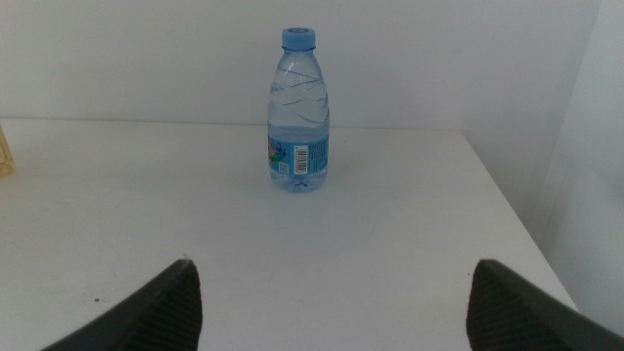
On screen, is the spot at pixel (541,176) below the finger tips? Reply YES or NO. NO.
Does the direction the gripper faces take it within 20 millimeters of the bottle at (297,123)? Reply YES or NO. NO.
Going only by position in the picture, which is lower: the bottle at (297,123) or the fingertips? The fingertips.
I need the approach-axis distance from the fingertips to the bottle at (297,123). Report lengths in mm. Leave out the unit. 334
